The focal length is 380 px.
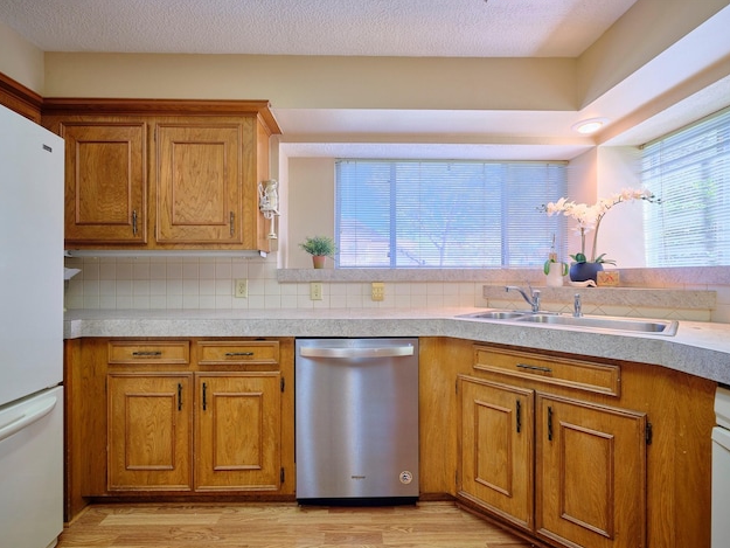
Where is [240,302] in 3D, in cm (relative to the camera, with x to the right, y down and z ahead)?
(-79, 18, 243)

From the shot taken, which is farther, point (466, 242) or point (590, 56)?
point (466, 242)

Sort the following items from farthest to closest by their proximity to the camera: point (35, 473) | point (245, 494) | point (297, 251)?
point (297, 251) → point (245, 494) → point (35, 473)

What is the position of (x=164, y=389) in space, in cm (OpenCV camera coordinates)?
(-95, 55, 182)

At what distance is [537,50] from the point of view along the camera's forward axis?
6.80 feet

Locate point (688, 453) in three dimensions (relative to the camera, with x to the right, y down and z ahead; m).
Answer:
(1.00, 0.55, 1.19)

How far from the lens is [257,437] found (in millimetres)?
1817

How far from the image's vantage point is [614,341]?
4.40 feet

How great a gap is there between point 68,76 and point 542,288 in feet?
9.56

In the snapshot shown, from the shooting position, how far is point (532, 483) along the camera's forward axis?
5.13ft

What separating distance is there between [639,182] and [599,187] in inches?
10.2

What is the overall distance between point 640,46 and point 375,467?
2.24m

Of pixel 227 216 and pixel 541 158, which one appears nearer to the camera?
pixel 227 216

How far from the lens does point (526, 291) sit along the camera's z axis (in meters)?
2.24

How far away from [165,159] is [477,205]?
2005 mm

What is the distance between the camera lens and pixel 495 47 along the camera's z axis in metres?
2.05

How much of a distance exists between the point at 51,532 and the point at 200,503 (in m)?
0.57

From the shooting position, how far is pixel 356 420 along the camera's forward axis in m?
1.82

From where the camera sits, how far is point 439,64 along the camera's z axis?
2.14 m

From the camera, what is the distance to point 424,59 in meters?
2.14

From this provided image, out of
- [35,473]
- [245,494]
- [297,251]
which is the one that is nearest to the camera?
[35,473]

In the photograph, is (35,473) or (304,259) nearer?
(35,473)

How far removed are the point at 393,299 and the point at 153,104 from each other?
1.73 m
